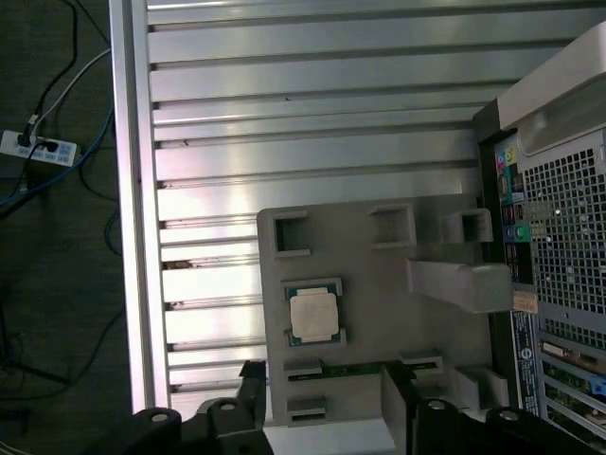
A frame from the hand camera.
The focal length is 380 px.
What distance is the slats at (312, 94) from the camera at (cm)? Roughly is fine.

Looks like 37 cm.

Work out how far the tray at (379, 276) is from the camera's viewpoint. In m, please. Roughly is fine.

About 0.36 m from the camera.

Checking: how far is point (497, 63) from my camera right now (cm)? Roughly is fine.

Close to 38 cm.

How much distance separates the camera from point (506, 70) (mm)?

It's about 378 mm away.

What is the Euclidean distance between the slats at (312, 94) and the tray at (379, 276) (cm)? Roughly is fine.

roughly 19 cm

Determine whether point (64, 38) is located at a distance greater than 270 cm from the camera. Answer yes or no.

No.

